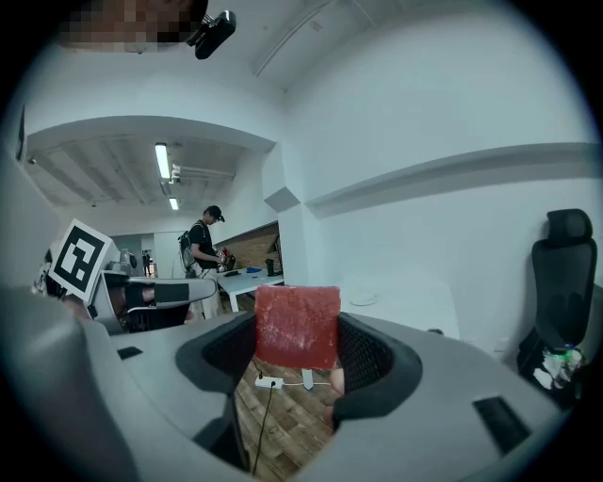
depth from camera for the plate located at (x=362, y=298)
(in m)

It's about 0.755 m away.

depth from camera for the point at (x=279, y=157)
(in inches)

Estimated at 48.4 in.

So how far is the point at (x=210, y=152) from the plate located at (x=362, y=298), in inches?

I'd say 136.4 in.

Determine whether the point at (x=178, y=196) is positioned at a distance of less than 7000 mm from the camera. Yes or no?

yes

